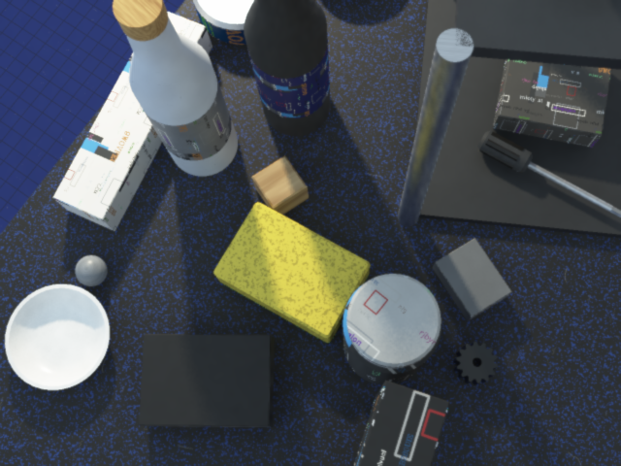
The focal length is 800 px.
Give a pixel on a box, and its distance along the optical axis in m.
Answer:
(553, 101), 0.657 m

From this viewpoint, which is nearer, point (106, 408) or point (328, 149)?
point (106, 408)

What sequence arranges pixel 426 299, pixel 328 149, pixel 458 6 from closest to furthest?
1. pixel 458 6
2. pixel 426 299
3. pixel 328 149

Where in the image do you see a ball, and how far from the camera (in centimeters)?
(90, 271), 65.2 centimeters

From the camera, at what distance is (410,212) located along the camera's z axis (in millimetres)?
633

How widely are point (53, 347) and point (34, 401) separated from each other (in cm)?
4.6

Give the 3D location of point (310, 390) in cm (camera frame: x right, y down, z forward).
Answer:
(0.0, 12.7, 64.5)

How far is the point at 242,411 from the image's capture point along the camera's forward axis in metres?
0.612

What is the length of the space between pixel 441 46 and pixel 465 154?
302mm

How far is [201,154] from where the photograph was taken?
2.118 feet

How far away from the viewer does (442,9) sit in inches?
28.12

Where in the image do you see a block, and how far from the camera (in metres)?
(280,186), 0.654 metres

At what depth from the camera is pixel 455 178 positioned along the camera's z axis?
2.211 ft

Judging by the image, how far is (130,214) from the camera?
0.689 meters

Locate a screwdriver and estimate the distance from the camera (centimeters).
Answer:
[522,162], 65.5 centimeters

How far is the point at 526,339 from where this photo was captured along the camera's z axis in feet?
2.124

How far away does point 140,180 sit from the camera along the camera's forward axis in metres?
0.692

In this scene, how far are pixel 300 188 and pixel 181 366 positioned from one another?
17.0 centimetres

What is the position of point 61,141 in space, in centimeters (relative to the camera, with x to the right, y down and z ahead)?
(-46.3, -17.1, 148.9)

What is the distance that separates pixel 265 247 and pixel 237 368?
0.097 metres

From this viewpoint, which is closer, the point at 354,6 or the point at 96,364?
the point at 96,364
